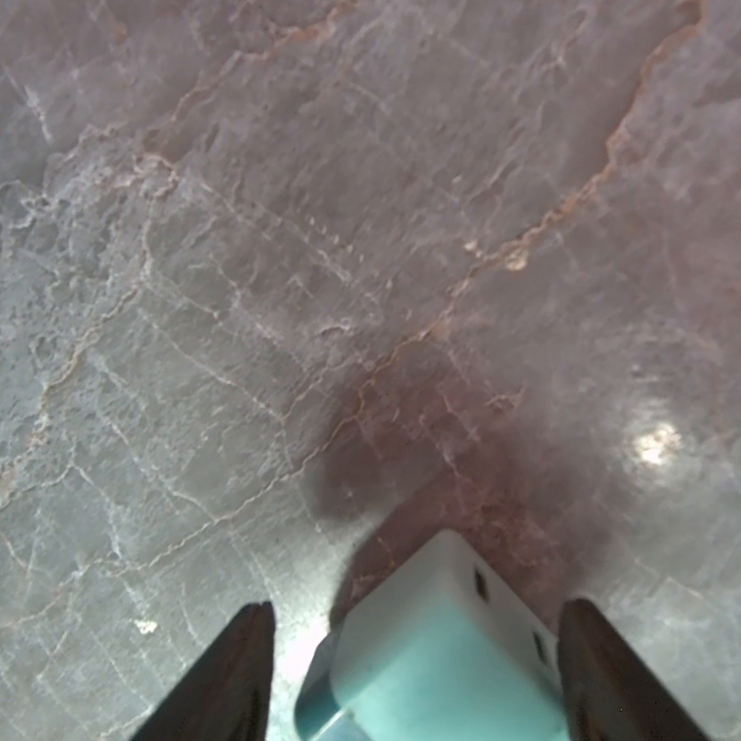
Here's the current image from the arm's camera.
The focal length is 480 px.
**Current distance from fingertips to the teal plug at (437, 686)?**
11 mm

